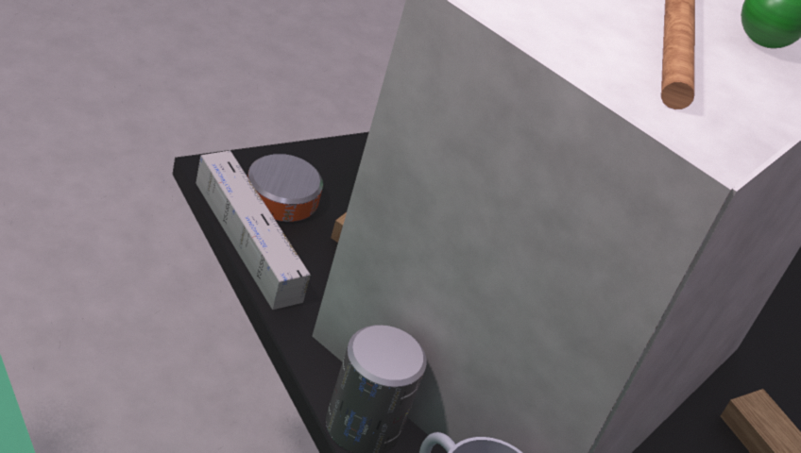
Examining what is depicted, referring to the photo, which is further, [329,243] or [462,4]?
[329,243]

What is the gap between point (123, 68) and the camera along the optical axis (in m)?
2.733

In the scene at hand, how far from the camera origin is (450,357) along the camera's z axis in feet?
3.757

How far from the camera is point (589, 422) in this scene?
3.479 ft

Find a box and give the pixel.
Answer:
(252, 230)

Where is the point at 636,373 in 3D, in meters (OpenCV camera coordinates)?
(0.192, 0.120, 1.009)

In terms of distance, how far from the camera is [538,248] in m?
1.020

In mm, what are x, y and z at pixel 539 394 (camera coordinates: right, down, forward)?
(122, 147, 1087)

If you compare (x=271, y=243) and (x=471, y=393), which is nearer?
(x=471, y=393)

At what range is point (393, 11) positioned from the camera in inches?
124.98

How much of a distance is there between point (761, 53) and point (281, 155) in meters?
0.586

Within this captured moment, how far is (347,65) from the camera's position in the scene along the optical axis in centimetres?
294.6

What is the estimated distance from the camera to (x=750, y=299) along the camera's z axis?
1.258 metres

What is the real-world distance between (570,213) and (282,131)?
69.78 inches

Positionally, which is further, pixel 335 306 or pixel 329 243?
pixel 329 243

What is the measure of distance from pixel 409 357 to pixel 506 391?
0.093 meters

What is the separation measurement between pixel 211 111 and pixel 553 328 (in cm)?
176.7

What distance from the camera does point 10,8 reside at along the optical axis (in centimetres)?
279.7
